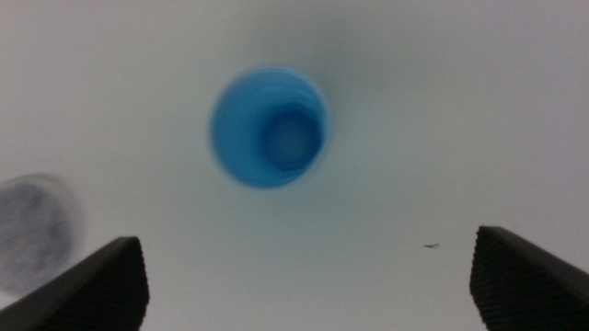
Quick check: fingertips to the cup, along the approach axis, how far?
0.188 meters
